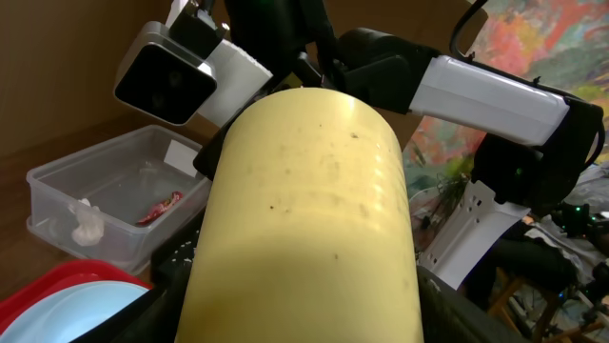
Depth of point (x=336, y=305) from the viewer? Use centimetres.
6 cm
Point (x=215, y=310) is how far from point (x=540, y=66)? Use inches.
101 in
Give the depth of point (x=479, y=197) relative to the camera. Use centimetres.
39 cm
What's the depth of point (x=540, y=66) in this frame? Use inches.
78 in
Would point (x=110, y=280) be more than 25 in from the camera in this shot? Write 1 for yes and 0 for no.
0
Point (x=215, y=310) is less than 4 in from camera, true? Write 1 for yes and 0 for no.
1
